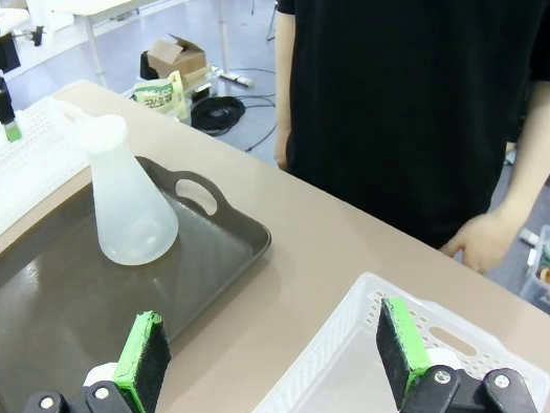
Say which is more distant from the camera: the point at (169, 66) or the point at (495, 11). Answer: The point at (169, 66).
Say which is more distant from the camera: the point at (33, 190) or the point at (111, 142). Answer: The point at (33, 190).
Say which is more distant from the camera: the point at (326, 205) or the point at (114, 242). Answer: The point at (326, 205).
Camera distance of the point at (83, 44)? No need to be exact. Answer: Roughly 140 inches.
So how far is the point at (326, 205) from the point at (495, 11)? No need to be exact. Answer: Roughly 13 inches.
